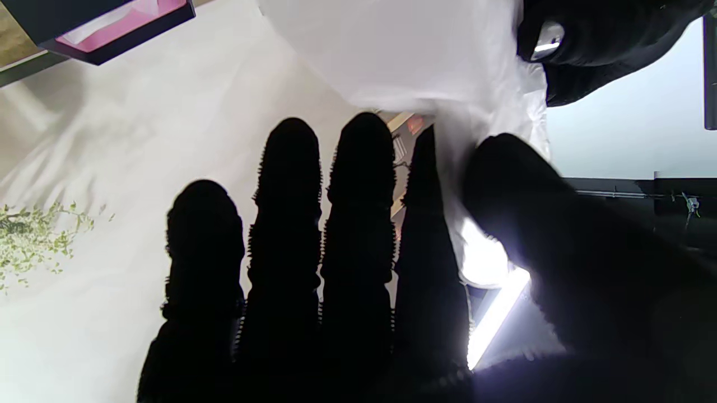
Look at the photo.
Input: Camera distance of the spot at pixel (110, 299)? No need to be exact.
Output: Around 57 cm
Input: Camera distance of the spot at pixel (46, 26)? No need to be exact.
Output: Around 23 cm
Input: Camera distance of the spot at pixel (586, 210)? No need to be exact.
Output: Around 6 cm
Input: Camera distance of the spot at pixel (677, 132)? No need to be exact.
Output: Around 192 cm
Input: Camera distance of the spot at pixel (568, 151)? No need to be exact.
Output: Around 245 cm
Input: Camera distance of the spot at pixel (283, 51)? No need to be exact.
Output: Around 69 cm
